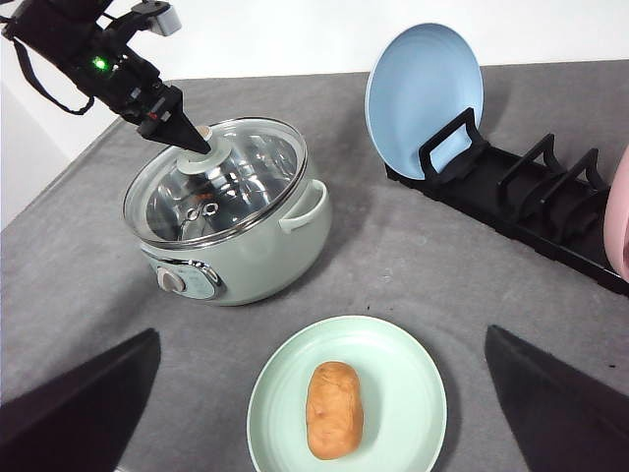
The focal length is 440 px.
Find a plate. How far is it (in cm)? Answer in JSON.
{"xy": [403, 393], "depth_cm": 45.1}
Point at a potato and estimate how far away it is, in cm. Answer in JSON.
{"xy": [332, 403], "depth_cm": 41.5}
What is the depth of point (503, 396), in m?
0.103
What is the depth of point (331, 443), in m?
0.398
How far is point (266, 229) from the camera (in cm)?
49.5
